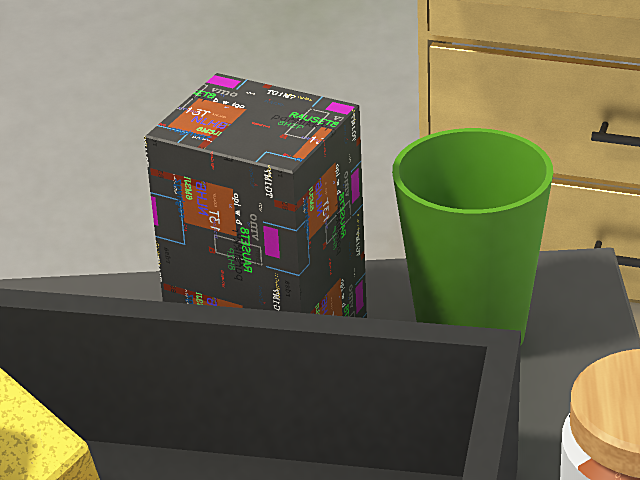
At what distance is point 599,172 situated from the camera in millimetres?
2143

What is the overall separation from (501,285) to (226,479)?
0.152 metres

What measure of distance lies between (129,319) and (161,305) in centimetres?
1.5

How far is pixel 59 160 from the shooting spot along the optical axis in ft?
8.490

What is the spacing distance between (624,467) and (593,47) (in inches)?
58.12

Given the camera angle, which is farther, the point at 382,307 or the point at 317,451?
the point at 382,307

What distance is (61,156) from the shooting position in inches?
102.24

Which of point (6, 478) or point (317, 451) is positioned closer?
point (6, 478)

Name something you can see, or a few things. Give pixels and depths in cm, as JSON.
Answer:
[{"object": "cup", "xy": [472, 245], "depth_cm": 79.4}]

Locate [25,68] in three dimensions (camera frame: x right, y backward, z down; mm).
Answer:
(-463, -2822, -270)

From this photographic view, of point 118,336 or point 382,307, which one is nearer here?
point 118,336

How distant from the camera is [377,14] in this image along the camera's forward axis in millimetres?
2923

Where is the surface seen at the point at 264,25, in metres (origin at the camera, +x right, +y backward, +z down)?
(-0.090, -2.908, -0.348)

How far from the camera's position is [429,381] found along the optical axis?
0.748 m

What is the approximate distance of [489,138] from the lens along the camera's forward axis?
0.839m

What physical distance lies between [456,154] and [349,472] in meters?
0.163

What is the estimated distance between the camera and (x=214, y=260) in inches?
31.12

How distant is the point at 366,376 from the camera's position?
75.3cm
